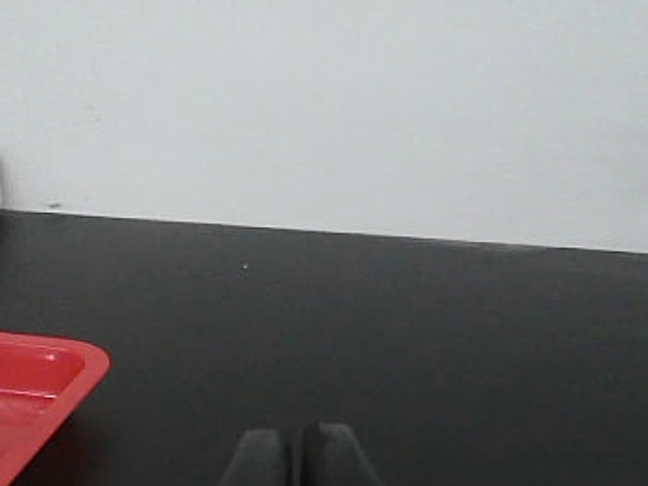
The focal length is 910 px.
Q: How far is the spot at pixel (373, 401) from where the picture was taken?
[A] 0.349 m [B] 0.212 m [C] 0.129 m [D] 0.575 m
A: D
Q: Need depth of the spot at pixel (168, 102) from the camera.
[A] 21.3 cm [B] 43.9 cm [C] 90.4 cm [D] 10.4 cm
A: C
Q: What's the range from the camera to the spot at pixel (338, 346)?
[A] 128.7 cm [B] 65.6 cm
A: B
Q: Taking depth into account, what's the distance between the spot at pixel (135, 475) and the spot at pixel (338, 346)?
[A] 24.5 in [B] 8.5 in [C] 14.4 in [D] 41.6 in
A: B
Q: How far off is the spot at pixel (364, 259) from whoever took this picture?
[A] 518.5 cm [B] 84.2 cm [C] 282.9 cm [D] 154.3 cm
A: B
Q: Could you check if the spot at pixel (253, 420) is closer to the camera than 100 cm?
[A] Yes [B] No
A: A
